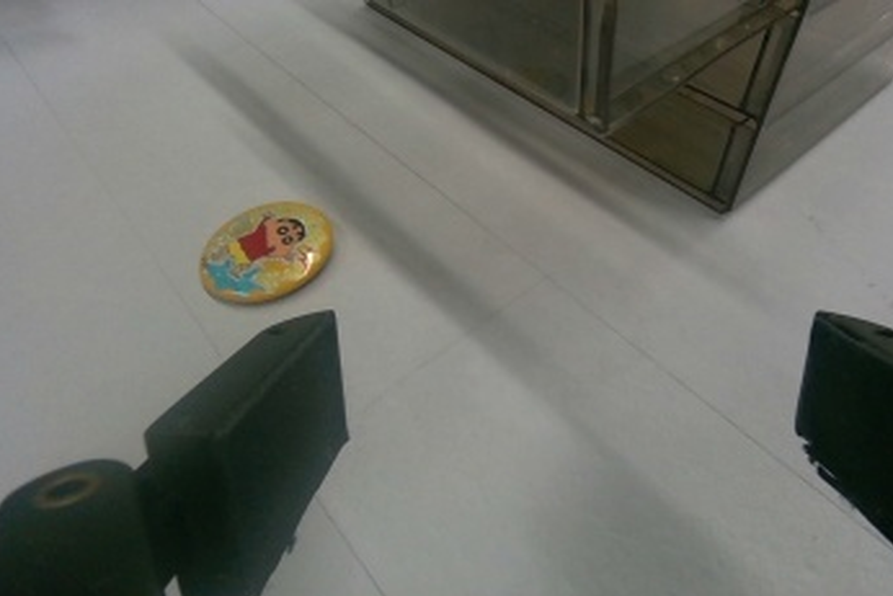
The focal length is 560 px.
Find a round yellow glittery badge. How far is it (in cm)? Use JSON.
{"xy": [269, 251], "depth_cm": 18.2}
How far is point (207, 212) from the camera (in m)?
0.204
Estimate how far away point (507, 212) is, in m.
0.201
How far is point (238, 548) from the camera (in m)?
0.064
